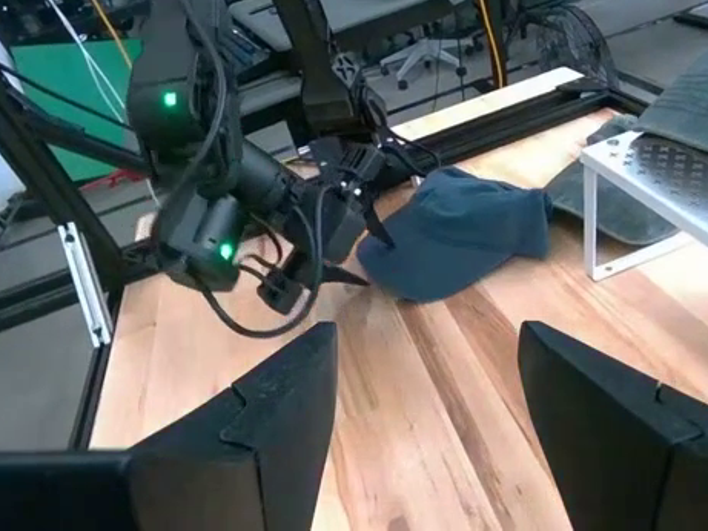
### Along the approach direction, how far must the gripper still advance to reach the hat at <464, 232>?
Approx. 37.9 centimeters.

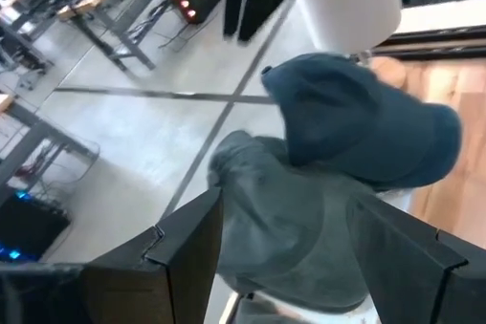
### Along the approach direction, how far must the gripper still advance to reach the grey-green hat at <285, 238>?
Approx. 16.8 centimeters.

